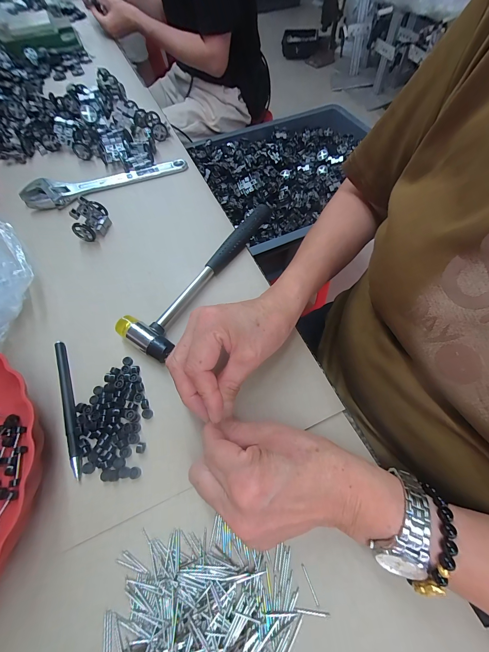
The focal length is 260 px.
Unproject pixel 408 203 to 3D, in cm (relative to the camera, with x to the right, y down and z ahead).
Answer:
(12.5, -9.4, 20.0)

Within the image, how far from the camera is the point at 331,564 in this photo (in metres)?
0.193

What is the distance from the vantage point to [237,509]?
0.519 ft

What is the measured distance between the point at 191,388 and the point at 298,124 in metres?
0.830

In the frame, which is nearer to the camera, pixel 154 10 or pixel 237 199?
pixel 237 199

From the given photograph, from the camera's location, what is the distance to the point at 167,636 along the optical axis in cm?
17.5

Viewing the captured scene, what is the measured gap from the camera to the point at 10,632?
17.9 cm

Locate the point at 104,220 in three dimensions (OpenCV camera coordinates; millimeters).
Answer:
(-190, -142, 355)

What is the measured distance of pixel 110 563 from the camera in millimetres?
197

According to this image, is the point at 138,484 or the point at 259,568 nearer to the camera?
the point at 259,568

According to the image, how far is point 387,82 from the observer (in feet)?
6.215

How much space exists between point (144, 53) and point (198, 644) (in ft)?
6.098

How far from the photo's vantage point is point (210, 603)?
0.181 meters

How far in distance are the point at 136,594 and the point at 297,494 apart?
0.142m

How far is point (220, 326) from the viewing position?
0.201 metres

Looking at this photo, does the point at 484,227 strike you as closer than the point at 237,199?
Yes

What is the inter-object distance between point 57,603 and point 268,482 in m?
0.182

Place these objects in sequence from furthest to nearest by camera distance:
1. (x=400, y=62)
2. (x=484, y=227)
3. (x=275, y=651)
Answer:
1. (x=400, y=62)
2. (x=275, y=651)
3. (x=484, y=227)

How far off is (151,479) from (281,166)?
68.4cm

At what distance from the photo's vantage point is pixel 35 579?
19.1 centimetres

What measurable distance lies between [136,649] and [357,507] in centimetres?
17.4

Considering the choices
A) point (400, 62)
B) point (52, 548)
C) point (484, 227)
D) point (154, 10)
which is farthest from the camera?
point (400, 62)

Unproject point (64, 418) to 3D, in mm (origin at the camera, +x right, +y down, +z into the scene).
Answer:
(-167, 86, 243)
